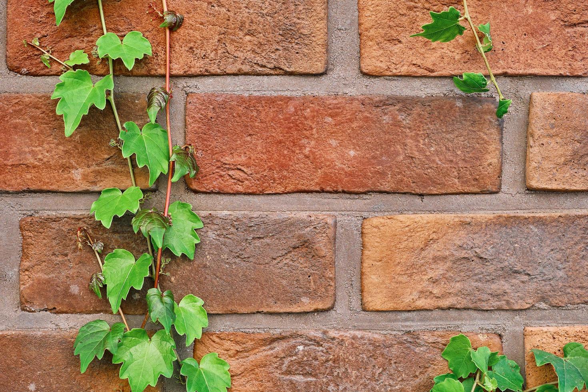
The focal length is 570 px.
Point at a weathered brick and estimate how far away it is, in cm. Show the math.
Position in the image: (343, 143)
Edge pixels: (188, 141), (499, 148)
Size in pixels = √((499 − 188)² + (148 − 141)²) = 311 px
Physical size ≈ 21.3 cm
Distance from the camera = focal length × physical size ÷ size in pixels = 570 × 21.3 ÷ 311 = 39.0 cm
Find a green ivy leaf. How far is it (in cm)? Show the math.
Position in the image: (79, 96)
Edge pixels: (63, 115), (107, 75)
Size in pixels = √((107 − 63)² + (115 − 75)²) = 59 px
Physical size ≈ 3.9 cm
Distance from the camera = focal length × physical size ÷ size in pixels = 570 × 3.9 ÷ 59 = 37.7 cm
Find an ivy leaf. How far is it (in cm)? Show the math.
Position in the image: (147, 147)
Edge pixels: (128, 121), (165, 173)
Size in pixels = √((165 − 128)² + (173 − 121)²) = 64 px
Physical size ≈ 4.3 cm
Distance from the camera = focal length × physical size ÷ size in pixels = 570 × 4.3 ÷ 64 = 38.3 cm
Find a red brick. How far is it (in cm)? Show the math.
Position in the image: (213, 274)
Edge pixels: (22, 264), (333, 262)
Size in pixels = √((333 − 22)² + (264 − 262)²) = 311 px
Physical size ≈ 21.3 cm
Distance from the camera = focal length × physical size ÷ size in pixels = 570 × 21.3 ÷ 311 = 39.0 cm
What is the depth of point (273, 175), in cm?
39.4
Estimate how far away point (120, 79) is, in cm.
39.5
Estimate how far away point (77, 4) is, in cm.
39.3
